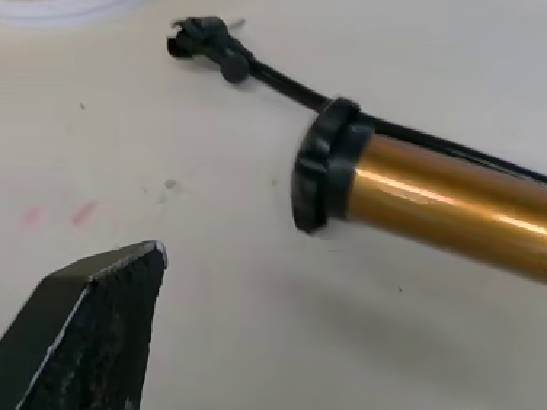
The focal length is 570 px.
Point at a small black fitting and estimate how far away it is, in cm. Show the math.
Pixel: (332, 146)
Opposite edges: (306, 232), (348, 101)
Apparent span = √((348 - 306)² + (232 - 101)²) = 138 px
True span ≈ 4.7 cm
Distance from the camera = focal length × true span / apparent span = 570 × 4.7 / 138 = 19.4 cm
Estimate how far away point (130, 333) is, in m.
0.084
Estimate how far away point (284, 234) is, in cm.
20.4
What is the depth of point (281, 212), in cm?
21.0
